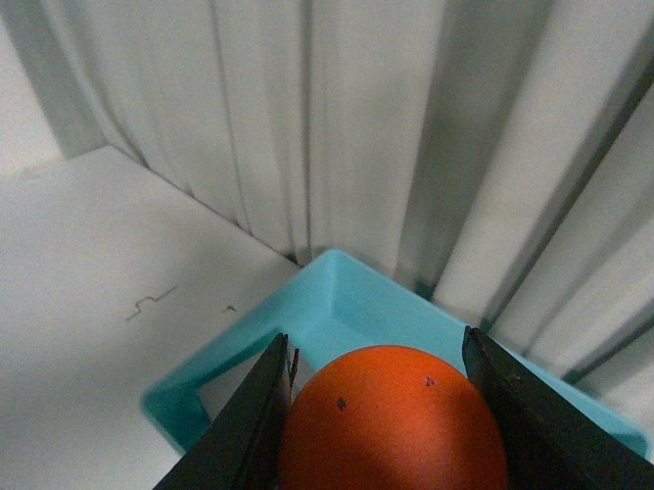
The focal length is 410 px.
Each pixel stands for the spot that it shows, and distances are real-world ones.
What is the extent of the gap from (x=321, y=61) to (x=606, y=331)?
297 millimetres

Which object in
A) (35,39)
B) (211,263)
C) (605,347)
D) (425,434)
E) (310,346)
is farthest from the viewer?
(35,39)

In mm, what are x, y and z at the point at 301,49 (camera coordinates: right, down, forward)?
(-20, -159, 321)

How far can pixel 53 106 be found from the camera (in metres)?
0.639

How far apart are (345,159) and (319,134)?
33mm

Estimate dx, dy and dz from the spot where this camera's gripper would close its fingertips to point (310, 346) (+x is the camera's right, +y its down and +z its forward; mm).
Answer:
(-27, 84, 349)

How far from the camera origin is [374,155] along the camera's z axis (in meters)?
0.351

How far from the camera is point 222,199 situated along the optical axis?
1.854 ft

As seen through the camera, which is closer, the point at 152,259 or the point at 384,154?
the point at 384,154

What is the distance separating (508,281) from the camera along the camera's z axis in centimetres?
35.2

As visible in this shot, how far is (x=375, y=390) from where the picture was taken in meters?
0.080

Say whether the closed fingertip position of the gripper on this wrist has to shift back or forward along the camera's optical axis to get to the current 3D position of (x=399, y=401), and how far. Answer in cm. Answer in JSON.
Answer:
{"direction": "back", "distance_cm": 2.2}

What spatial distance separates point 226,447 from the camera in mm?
64

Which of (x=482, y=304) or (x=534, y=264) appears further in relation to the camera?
(x=482, y=304)

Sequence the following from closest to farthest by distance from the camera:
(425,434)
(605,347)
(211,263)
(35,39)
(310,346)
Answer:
(425,434), (605,347), (310,346), (211,263), (35,39)

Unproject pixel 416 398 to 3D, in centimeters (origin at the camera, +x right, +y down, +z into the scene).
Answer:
(1.7, 2.9, 7.9)

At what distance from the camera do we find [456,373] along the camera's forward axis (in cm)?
8.6

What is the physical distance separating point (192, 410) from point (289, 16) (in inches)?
12.77

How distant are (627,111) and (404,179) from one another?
162 millimetres

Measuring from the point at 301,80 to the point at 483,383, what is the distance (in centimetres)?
31.1

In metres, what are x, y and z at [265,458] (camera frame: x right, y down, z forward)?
(-0.011, 0.038, 0.074)

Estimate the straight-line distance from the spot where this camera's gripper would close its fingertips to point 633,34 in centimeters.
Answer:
23.0

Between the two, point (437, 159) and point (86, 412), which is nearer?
point (437, 159)

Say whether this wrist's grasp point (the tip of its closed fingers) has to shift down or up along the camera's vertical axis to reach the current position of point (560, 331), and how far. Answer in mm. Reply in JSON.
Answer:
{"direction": "down", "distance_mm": 44}

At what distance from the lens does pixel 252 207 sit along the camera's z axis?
519 mm

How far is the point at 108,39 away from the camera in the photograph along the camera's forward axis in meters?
0.499

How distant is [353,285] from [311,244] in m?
0.077
